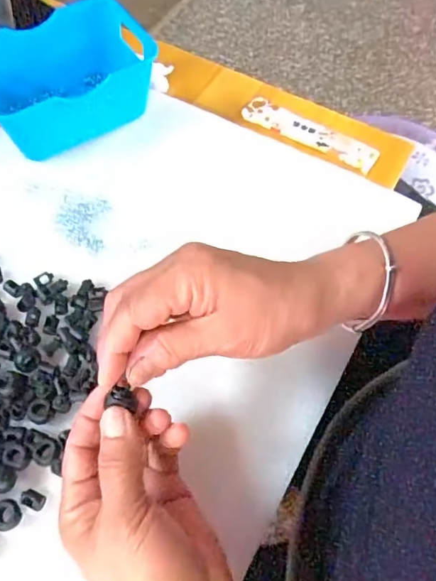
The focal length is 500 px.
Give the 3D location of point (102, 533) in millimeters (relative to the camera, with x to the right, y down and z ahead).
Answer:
(-54, 114, 232)

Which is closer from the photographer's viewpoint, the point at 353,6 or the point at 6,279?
the point at 6,279

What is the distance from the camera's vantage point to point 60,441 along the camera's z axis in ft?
1.039

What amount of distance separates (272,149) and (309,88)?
0.850 m

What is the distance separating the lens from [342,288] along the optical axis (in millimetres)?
274

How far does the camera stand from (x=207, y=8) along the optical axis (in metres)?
1.287

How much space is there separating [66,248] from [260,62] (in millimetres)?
1049

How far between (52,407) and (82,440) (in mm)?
70

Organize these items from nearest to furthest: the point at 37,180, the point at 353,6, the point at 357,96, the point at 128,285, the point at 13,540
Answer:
the point at 128,285
the point at 13,540
the point at 37,180
the point at 357,96
the point at 353,6

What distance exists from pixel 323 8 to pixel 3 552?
146.2 centimetres

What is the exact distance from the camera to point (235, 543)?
0.311m

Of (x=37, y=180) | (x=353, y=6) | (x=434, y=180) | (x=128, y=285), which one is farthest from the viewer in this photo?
(x=353, y=6)

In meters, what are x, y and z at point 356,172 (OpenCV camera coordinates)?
(0.126, -0.107, 0.455)

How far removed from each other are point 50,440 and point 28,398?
0.036m

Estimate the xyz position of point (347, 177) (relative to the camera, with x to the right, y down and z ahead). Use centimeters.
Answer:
(11.7, -10.3, 45.2)

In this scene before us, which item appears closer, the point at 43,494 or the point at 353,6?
the point at 43,494

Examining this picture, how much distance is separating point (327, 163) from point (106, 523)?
0.353 metres

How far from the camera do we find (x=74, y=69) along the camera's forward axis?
1.490 ft

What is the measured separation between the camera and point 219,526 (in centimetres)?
31.7

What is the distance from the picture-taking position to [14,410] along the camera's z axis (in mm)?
329

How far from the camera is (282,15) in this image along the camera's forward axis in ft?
4.415

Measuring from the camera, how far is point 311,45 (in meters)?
1.279

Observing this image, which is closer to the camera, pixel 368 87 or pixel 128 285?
pixel 128 285
